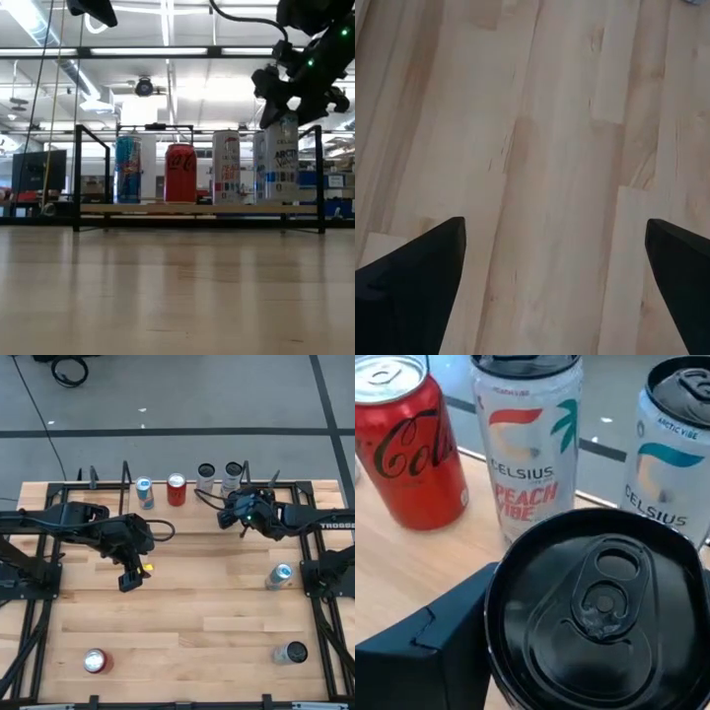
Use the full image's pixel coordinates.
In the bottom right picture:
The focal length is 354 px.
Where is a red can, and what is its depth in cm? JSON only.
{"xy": [402, 440], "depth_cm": 21.4}
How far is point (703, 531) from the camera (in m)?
0.18
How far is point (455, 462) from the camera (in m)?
0.26
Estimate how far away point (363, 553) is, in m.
0.28
